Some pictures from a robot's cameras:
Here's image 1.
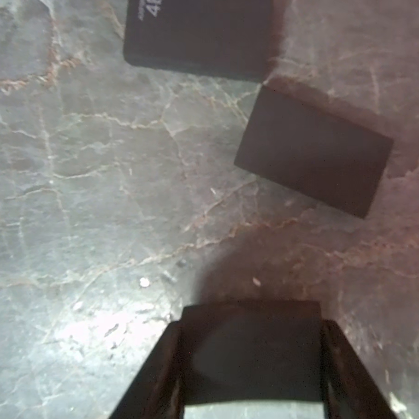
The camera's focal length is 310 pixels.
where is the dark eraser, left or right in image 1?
right

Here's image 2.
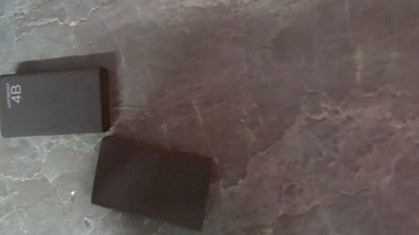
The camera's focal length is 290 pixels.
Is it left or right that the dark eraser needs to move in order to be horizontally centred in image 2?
right

